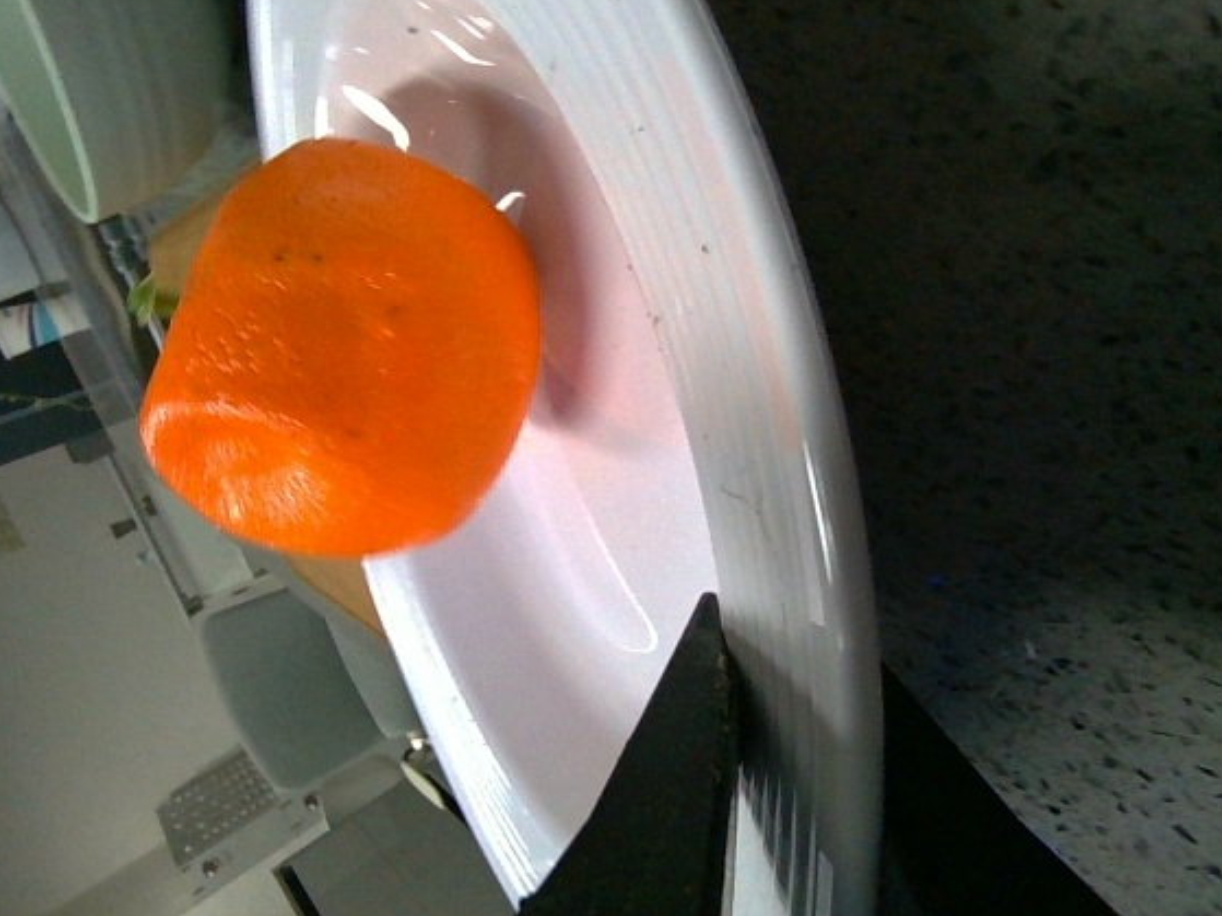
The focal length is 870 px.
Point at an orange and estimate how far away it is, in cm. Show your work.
Position in the image: (342, 383)
Endpoints: (278, 547), (428, 165)
Apparent size = √((428 - 278)² + (547 - 165)²) = 410 px
True size ≈ 6.4 cm
Distance = focal length · true size / apparent size = 870 · 6.4 / 410 = 13.6 cm
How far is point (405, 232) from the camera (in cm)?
13.1
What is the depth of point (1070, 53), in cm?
8.1
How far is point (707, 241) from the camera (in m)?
0.069
